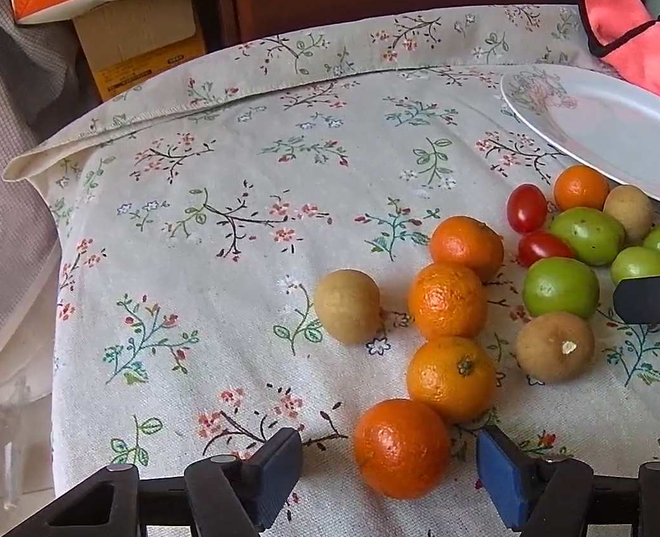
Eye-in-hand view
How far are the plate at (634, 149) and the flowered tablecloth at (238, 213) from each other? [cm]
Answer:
26.0 centimetres
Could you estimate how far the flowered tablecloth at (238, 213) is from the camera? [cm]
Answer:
25.2 centimetres
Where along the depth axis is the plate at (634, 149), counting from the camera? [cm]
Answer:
27.2 centimetres
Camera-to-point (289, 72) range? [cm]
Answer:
33.7 centimetres
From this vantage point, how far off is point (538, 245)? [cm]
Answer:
20.1 centimetres
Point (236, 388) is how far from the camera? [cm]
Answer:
18.3 centimetres
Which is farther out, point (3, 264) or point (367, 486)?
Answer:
point (3, 264)
